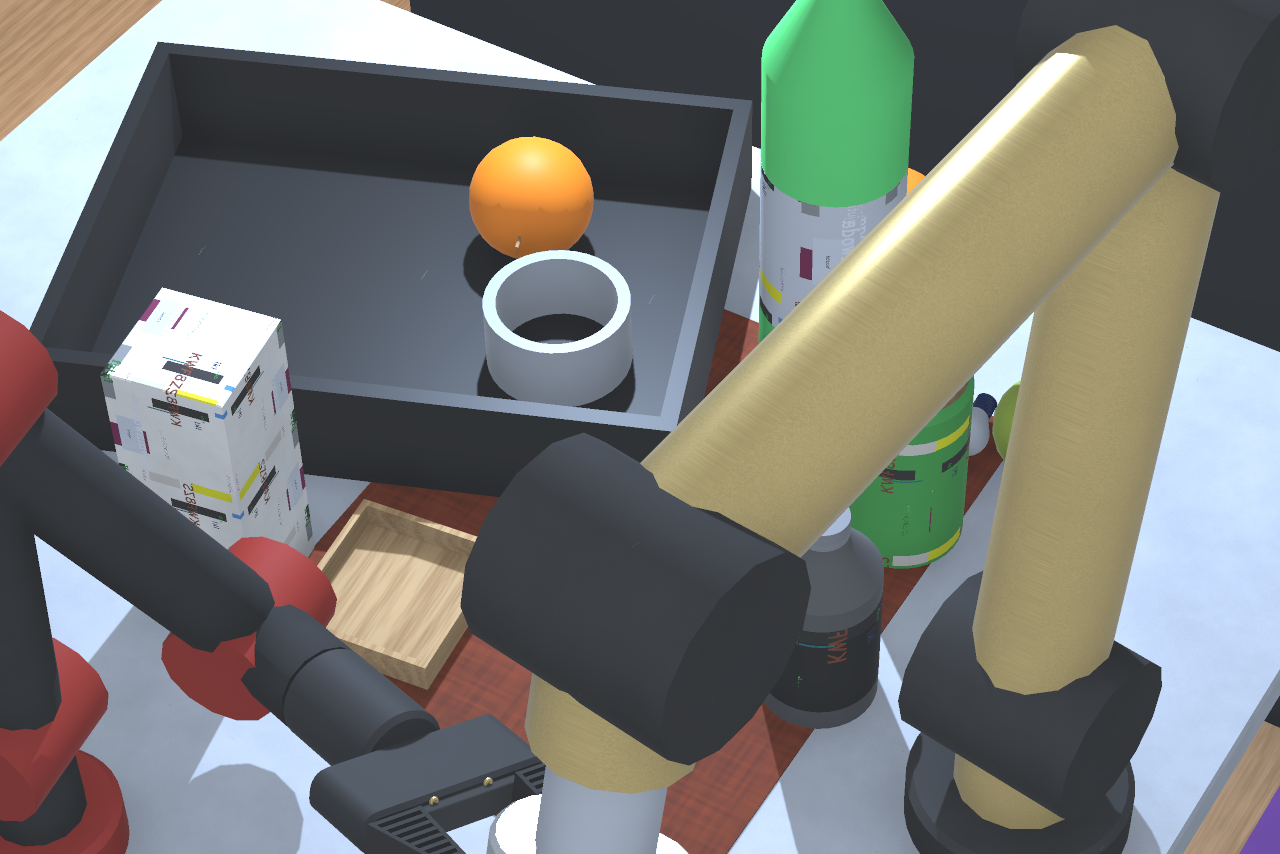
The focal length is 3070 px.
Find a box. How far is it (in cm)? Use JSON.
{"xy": [211, 419], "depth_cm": 165.6}
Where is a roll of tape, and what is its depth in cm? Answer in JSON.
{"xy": [558, 294], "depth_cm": 194.7}
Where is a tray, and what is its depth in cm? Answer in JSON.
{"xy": [398, 590], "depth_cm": 180.1}
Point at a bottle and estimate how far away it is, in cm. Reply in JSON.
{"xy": [835, 633], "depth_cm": 166.8}
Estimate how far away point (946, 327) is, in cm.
124.7
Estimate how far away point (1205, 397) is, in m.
1.90
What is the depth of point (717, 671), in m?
1.18
